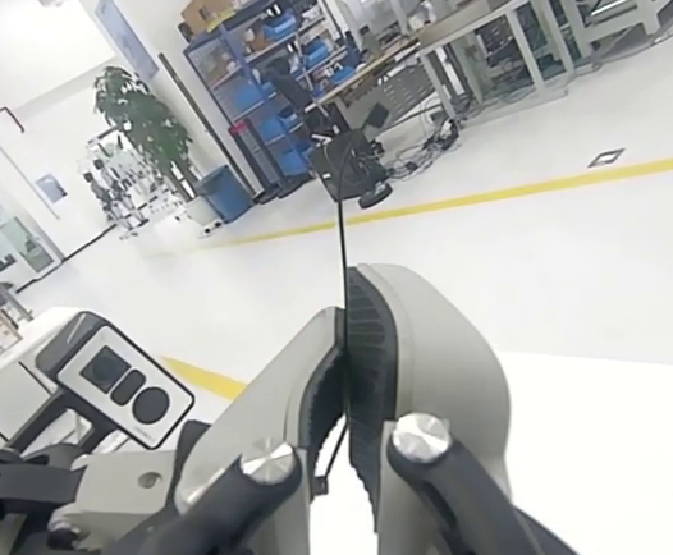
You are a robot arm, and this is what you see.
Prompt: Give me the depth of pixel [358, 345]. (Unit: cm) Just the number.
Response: 11.4

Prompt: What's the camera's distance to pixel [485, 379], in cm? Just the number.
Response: 9.9

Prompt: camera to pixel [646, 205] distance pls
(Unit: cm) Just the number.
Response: 198.5

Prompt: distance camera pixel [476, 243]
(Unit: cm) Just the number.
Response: 246.9

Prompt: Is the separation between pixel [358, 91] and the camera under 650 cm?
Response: Yep

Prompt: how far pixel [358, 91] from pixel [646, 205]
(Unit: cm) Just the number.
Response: 262.1

